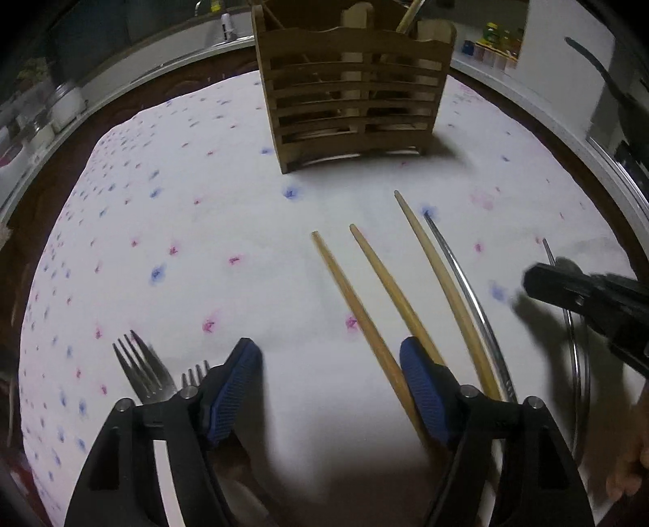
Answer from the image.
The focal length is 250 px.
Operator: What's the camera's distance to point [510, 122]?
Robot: Approx. 0.260 meters
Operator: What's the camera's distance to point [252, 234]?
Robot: Approx. 0.144 meters
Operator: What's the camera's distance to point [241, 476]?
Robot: Approx. 0.077 meters
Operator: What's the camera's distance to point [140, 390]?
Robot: Approx. 0.094 meters
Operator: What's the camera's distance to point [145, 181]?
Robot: Approx. 0.185 meters
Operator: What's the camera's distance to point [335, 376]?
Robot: Approx. 0.103 meters
